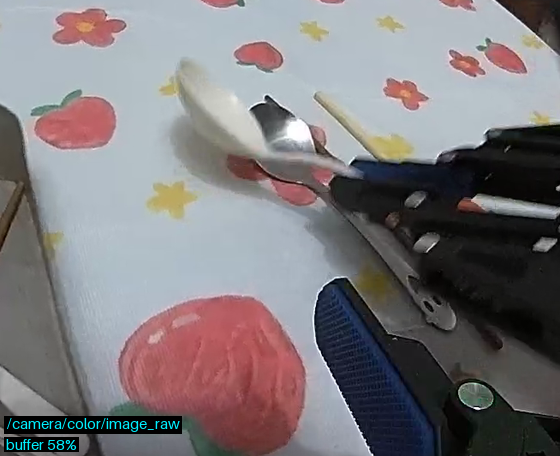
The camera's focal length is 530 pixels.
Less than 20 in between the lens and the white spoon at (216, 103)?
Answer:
Yes.
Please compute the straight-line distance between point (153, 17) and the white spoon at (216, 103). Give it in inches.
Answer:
roughly 6.3 in
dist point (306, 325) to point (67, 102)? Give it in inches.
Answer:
Around 7.7 in, point to point.
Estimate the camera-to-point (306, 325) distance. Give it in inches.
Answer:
Its depth is about 9.5 in.
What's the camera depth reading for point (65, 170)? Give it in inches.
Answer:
Roughly 10.4 in.
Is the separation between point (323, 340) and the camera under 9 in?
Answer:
Yes.
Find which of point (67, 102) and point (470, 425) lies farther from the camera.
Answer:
Point (67, 102), by depth.
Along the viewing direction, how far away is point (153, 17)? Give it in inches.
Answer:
Approximately 14.6 in.
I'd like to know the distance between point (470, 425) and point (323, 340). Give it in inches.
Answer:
I'd say 1.9 in.
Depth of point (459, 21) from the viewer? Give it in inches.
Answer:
18.8 in from the camera.
